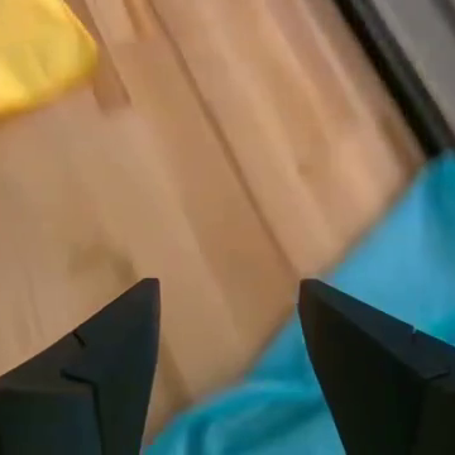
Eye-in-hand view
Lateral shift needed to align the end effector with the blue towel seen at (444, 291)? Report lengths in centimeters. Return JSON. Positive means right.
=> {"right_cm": 15.3}
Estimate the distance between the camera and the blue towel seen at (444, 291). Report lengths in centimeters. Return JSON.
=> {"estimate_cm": 27.6}
